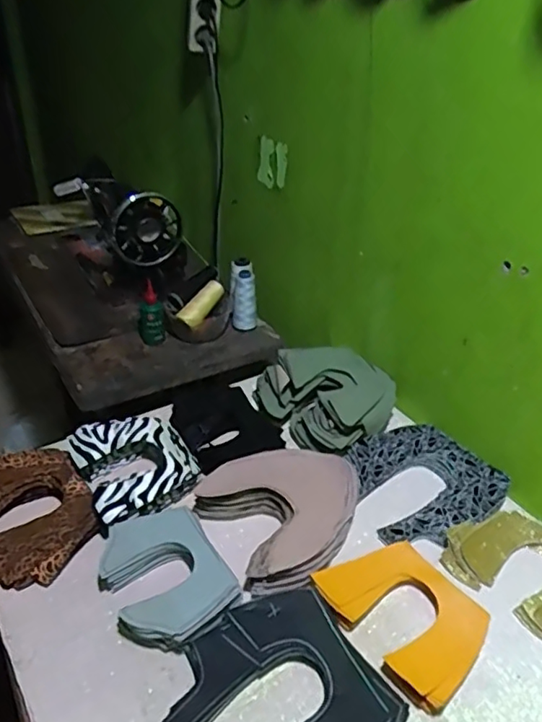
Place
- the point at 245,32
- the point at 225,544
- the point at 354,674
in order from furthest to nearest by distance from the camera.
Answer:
the point at 245,32 → the point at 225,544 → the point at 354,674

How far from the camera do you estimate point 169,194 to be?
1.184 metres

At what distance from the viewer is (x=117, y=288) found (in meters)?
1.131

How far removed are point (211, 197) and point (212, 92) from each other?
0.676ft

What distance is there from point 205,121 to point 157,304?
37.5 centimetres

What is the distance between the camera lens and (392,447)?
0.799 meters

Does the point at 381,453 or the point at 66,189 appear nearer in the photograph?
the point at 381,453

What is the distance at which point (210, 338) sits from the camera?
104.5cm

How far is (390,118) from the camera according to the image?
0.728 meters

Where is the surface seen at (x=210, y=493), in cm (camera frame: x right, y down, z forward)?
(-7.2, 15.8, 68.8)

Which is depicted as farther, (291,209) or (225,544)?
(291,209)

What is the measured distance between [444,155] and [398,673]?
55.3 cm

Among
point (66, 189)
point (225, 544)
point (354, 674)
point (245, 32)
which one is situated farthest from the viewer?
point (66, 189)

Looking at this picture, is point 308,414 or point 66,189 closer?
point 308,414

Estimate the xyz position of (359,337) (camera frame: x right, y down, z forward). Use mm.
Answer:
(145, -38, 959)

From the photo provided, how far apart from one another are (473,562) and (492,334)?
27.1 centimetres

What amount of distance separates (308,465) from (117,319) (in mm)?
515

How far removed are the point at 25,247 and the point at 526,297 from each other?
3.504ft

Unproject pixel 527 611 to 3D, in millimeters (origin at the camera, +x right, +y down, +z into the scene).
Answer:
(271, 264, 611)

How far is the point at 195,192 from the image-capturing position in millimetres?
1190

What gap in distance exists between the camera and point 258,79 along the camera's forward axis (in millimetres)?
966

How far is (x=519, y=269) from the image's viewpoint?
0.650 meters

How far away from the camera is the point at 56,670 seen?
56.2 cm
